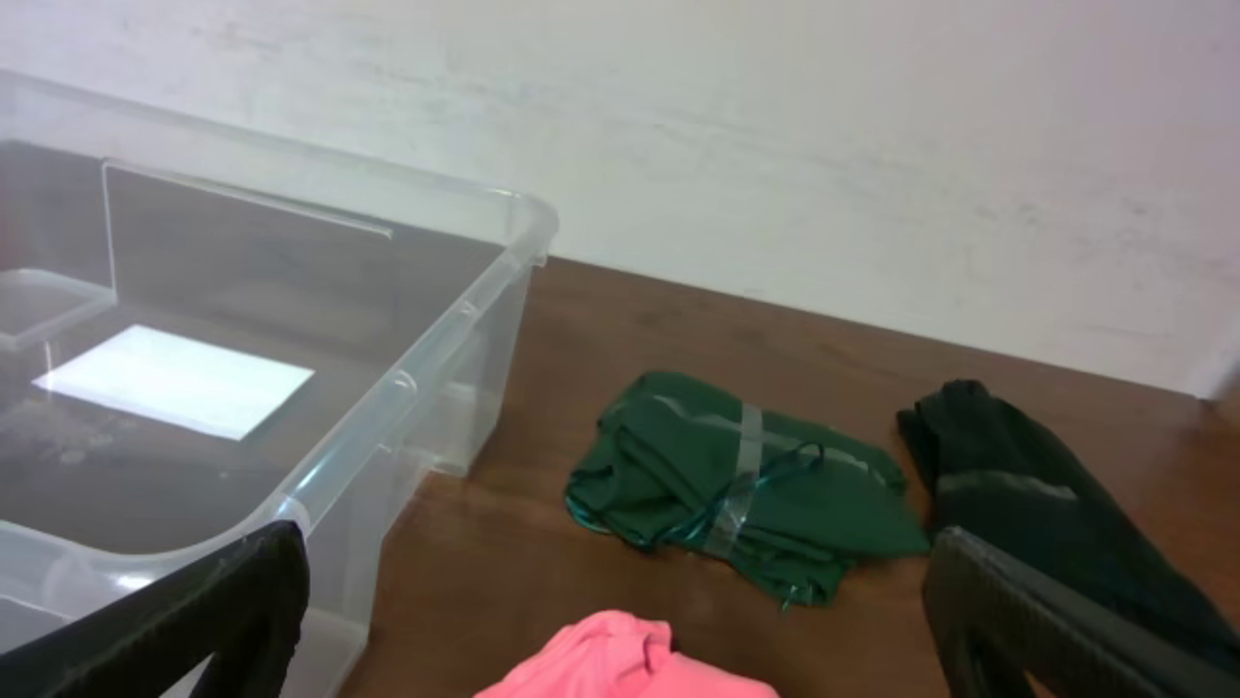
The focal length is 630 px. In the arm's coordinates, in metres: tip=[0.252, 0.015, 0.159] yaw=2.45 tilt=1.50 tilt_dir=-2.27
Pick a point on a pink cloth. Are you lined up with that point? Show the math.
Pink cloth: pixel (609, 658)
Where the gripper would land, going straight down: below the image
Gap right in the image ~ 0.015 m
Gap up in the image ~ 0.082 m
Image right, in the arm's axes = (cos(yaw), sin(yaw)) = (cos(2.45), sin(2.45)) = (-0.770, 0.638)
Image up, in the arm's axes = (-sin(yaw), cos(yaw)) = (-0.638, -0.770)
Move = gap right * image right + gap up * image up = 0.015 * (-0.770, 0.638) + 0.082 * (-0.638, -0.770) = (-0.064, -0.054) m
Target = tip + move = (0.252, 0.015) + (-0.064, -0.054) = (0.188, -0.039) m
Length of the move = sqrt((-0.064)**2 + (-0.054)**2) = 0.084 m
Lined up (within 0.02 m)? 0.084 >= 0.02, so no
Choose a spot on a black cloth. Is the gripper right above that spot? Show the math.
Black cloth: pixel (1014, 487)
Where the gripper would land, going straight down: below the image
Gap right in the image ~ 0.253 m
Gap up in the image ~ 0.220 m
Image right, in the arm's axes = (cos(yaw), sin(yaw)) = (cos(2.45), sin(2.45)) = (-0.770, 0.638)
Image up, in the arm's axes = (-sin(yaw), cos(yaw)) = (-0.638, -0.770)
Move = gap right * image right + gap up * image up = 0.253 * (-0.770, 0.638) + 0.220 * (-0.638, -0.770) = (-0.335, -0.008) m
Target = tip + move = (0.252, 0.015) + (-0.335, -0.008) = (-0.083, 0.007) m
Length of the move = sqrt((-0.335)**2 + (-0.008)**2) = 0.335 m
Lined up (within 0.02 m)? 0.335 >= 0.02, so no
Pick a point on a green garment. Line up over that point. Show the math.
Green garment: pixel (828, 516)
Where the gripper would land, going straight down: below the image
Gap right in the image ~ 0.121 m
Gap up in the image ~ 0.166 m
Image right, in the arm's axes = (cos(yaw), sin(yaw)) = (cos(2.45), sin(2.45)) = (-0.770, 0.638)
Image up, in the arm's axes = (-sin(yaw), cos(yaw)) = (-0.638, -0.770)
Move = gap right * image right + gap up * image up = 0.121 * (-0.770, 0.638) + 0.166 * (-0.638, -0.770) = (-0.199, -0.051) m
Target = tip + move = (0.252, 0.015) + (-0.199, -0.051) = (0.053, -0.036) m
Length of the move = sqrt((-0.199)**2 + (-0.051)**2) = 0.205 m
Already lined up (within 0.02 m)? 0.205 >= 0.02, so no
